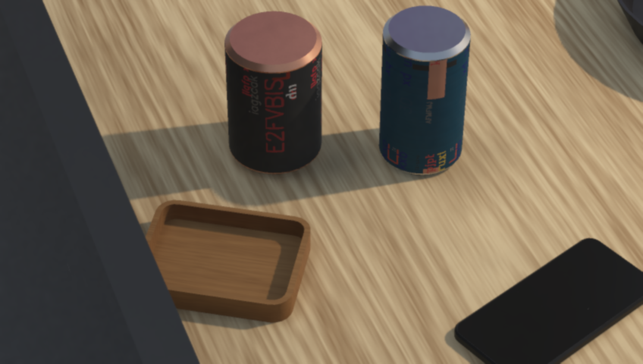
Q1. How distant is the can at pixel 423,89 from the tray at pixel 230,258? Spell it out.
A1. Nineteen centimetres.

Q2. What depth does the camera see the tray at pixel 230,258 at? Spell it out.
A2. One hundred thirty centimetres.

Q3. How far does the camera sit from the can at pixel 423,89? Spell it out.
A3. One hundred thirty-one centimetres.

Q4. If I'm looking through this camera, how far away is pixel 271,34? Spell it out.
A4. One hundred thirty-two centimetres.

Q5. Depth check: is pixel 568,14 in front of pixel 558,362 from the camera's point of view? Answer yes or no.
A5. No.

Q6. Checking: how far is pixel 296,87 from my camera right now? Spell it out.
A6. One hundred thirty-one centimetres.

